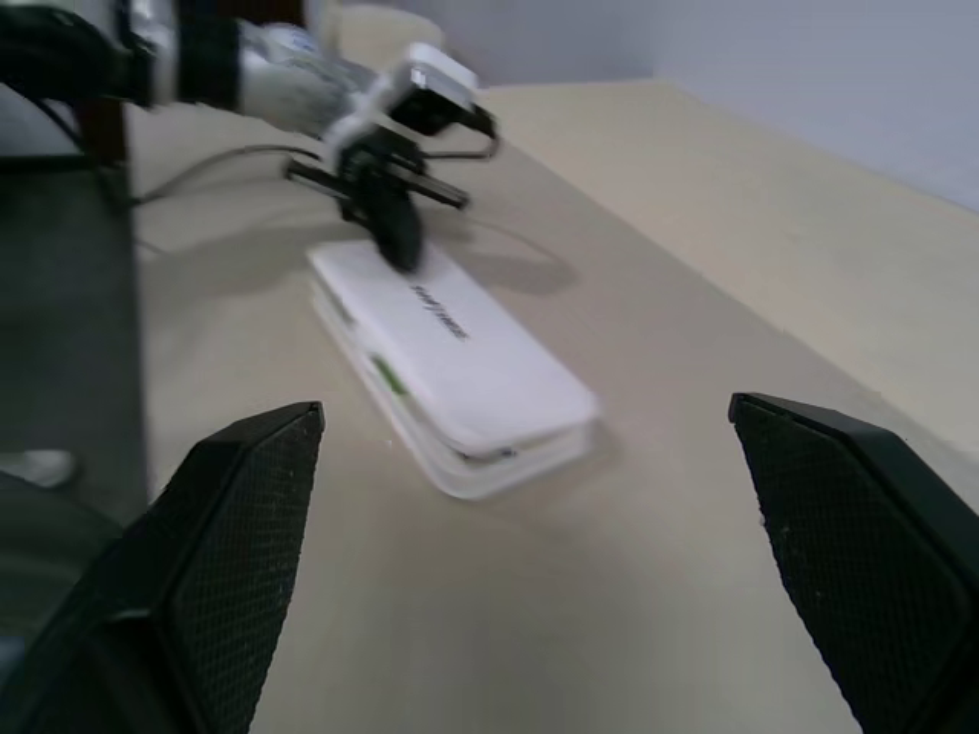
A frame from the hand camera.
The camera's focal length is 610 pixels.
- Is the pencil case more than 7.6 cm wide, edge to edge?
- Yes.
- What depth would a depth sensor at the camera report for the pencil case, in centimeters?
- 30.7 cm.
